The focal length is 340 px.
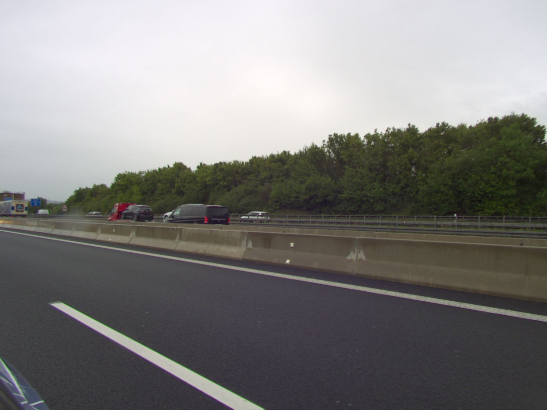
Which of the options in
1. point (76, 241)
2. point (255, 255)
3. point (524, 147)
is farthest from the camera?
point (524, 147)

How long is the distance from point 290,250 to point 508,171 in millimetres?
35072

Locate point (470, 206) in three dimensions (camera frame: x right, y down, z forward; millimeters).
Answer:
(22189, 164, 38021)

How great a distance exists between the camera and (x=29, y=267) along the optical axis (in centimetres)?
925

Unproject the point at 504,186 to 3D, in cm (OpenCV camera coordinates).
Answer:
(2490, -198, 3624)

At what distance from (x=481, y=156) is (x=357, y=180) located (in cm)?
1503

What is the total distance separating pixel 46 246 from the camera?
14.6m

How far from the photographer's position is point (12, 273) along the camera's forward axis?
8381 millimetres

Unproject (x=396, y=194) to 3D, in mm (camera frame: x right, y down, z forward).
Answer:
(16914, -1410, 46668)

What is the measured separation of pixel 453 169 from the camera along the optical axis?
126 feet

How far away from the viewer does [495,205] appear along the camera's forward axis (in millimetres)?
36177

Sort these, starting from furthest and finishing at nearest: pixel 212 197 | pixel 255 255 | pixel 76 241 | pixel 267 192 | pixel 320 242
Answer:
pixel 212 197, pixel 267 192, pixel 76 241, pixel 255 255, pixel 320 242

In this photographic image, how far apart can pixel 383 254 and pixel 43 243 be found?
16198 mm

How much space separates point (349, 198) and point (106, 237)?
37.1 m

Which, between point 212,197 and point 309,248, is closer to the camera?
point 309,248

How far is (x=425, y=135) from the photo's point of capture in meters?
49.5

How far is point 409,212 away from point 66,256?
39.3 meters

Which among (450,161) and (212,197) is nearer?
(450,161)

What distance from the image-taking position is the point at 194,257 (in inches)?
422

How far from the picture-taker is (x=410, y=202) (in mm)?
43971

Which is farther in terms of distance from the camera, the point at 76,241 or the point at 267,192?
the point at 267,192

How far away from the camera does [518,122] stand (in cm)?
3913

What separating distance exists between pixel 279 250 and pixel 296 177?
160 feet
